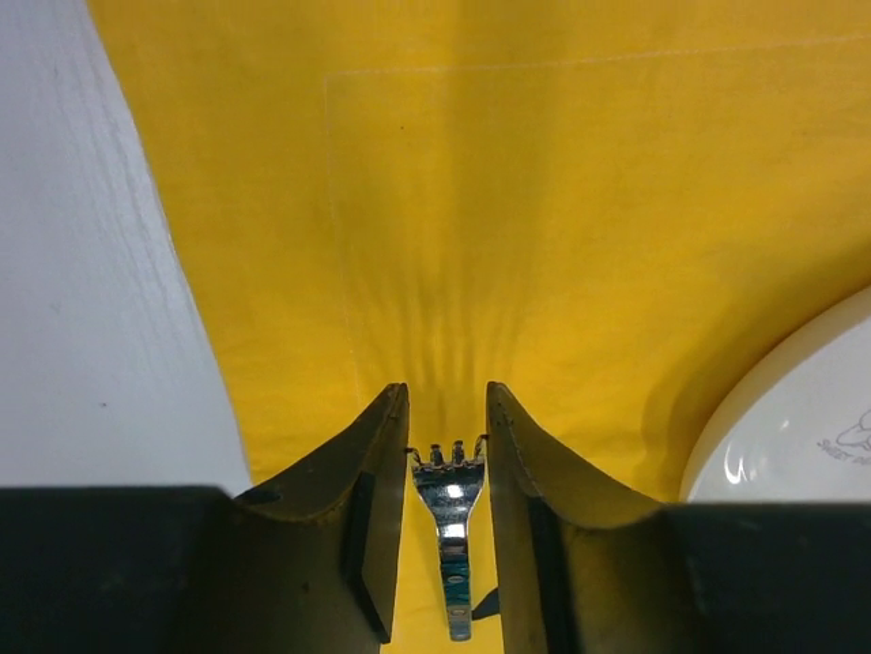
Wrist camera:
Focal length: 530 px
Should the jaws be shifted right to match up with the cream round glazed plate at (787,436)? yep
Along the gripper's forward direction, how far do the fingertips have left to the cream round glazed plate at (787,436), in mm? 26 millimeters ahead.
